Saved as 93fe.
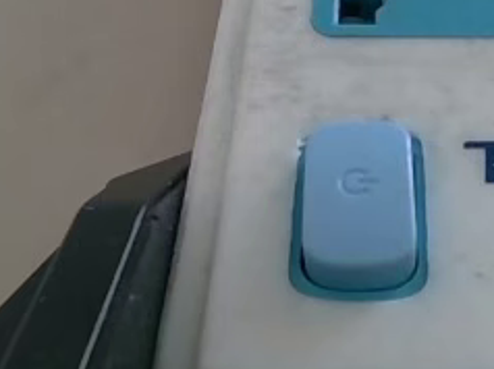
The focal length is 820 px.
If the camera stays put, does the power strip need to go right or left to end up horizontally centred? left
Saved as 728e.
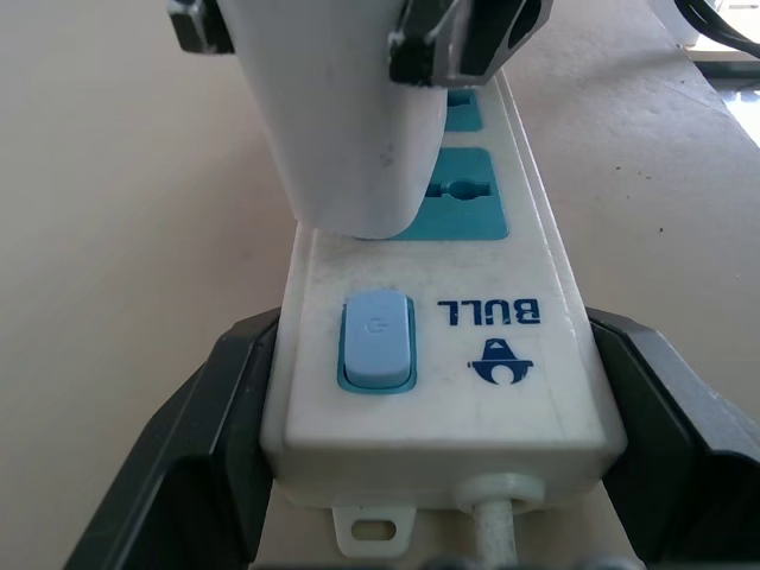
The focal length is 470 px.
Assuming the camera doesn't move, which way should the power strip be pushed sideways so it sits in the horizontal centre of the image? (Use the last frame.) left
